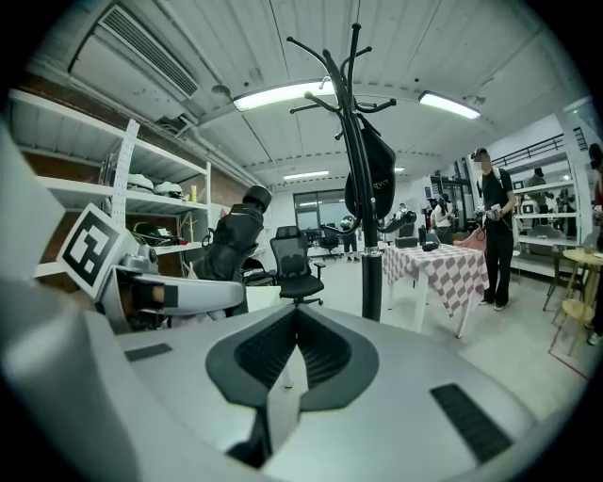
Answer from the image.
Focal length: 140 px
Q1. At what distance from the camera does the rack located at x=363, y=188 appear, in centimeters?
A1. Around 31.6 cm.

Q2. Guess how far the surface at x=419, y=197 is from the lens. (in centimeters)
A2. 439.2 cm, roughly.

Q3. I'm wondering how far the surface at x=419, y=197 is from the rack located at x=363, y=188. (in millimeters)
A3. Approximately 6197 mm.

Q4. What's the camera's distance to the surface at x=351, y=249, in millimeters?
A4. Looks like 4058 mm.

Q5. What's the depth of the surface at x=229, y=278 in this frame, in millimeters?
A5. Roughly 145 mm from the viewpoint.

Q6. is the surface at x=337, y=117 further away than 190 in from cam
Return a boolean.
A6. false

